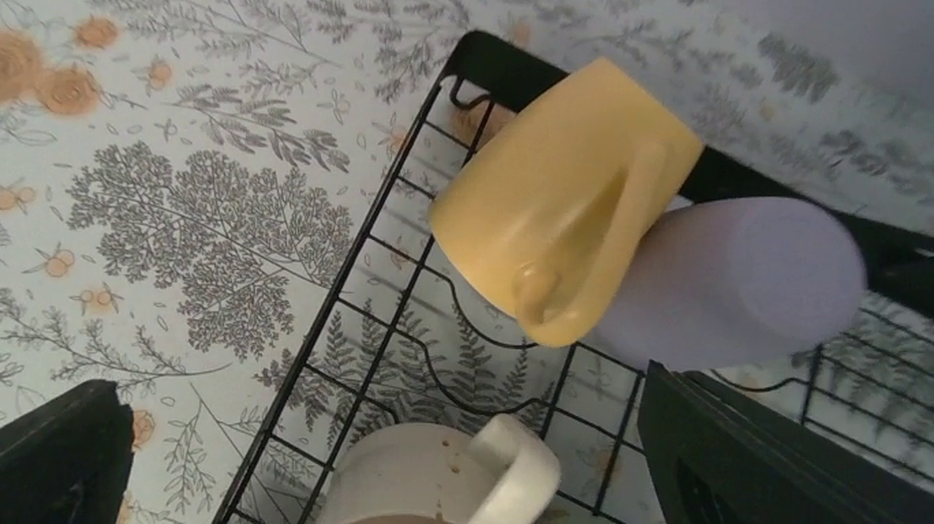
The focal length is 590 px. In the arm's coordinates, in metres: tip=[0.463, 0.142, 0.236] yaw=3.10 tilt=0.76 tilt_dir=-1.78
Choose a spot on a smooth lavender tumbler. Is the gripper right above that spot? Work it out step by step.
Smooth lavender tumbler: pixel (744, 285)
Going straight down, the gripper lands at: (338, 394)
Offset right in the image ≈ 0.138 m
Offset up in the image ≈ 0.038 m
Image right, in the arm's axes = (cos(yaw), sin(yaw)) = (cos(3.10), sin(3.10)) = (-0.999, 0.042)
Image up, in the arm's axes = (-sin(yaw), cos(yaw)) = (-0.042, -0.999)
Move = offset right × image right + offset up × image up = 0.138 × (-0.999, 0.042) + 0.038 × (-0.042, -0.999) = (-0.139, -0.032) m
New position = tip + move = (0.463, 0.142) + (-0.139, -0.032) = (0.324, 0.110) m
Distance to move = √((-0.139)² + (-0.032)²) = 0.143 m
Lined up (within 0.02 m)? 0.143 ≥ 0.02, so no
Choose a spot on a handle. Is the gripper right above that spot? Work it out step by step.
Handle: pixel (511, 452)
Going straight down, the gripper lands at: (338, 394)
Offset right in the image ≈ 0.063 m
Offset up in the image ≈ -0.020 m
Image right, in the arm's axes = (cos(yaw), sin(yaw)) = (cos(3.10), sin(3.10)) = (-0.999, 0.042)
Image up, in the arm's axes = (-sin(yaw), cos(yaw)) = (-0.042, -0.999)
Move = offset right × image right + offset up × image up = 0.063 × (-0.999, 0.042) + (-0.020) × (-0.042, -0.999) = (-0.062, 0.023) m
New position = tip + move = (0.463, 0.142) + (-0.062, 0.023) = (0.401, 0.165) m
Distance to move = √((-0.062)² + 0.023²) = 0.066 m
Lined up (within 0.02 m)? 0.066 ≥ 0.02, so no
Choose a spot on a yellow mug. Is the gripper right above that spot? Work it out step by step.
Yellow mug: pixel (548, 209)
Going straight down, the gripper lands at: (338, 394)
Offset right in the image ≈ 0.077 m
Offset up in the image ≈ 0.071 m
Image right, in the arm's axes = (cos(yaw), sin(yaw)) = (cos(3.10), sin(3.10)) = (-0.999, 0.042)
Image up, in the arm's axes = (-sin(yaw), cos(yaw)) = (-0.042, -0.999)
Move = offset right × image right + offset up × image up = 0.077 × (-0.999, 0.042) + 0.071 × (-0.042, -0.999) = (-0.080, -0.068) m
New position = tip + move = (0.463, 0.142) + (-0.080, -0.068) = (0.383, 0.074) m
Distance to move = √((-0.080)² + (-0.068)²) = 0.105 m
Lined up (within 0.02 m)? 0.105 ≥ 0.02, so no
